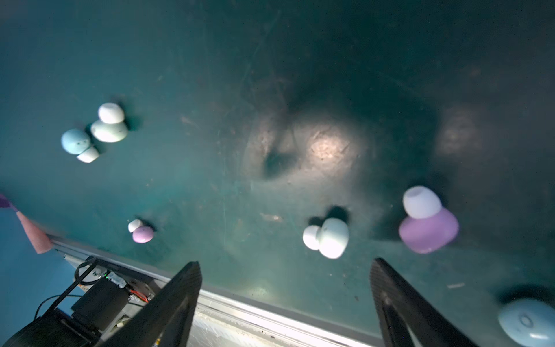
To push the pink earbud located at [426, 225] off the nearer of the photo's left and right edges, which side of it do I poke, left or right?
Left.

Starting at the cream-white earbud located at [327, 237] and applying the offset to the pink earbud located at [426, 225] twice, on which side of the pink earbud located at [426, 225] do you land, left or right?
Right.

